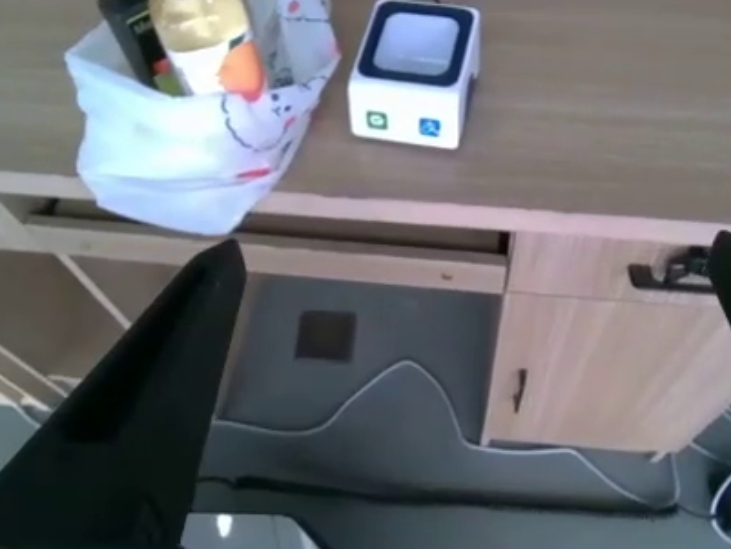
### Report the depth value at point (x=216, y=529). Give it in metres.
0.839

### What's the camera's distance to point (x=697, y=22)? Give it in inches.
22.4

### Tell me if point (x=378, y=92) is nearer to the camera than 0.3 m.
no

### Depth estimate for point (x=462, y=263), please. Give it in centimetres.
58.5

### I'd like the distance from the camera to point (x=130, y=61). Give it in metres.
0.542

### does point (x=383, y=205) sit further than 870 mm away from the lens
no

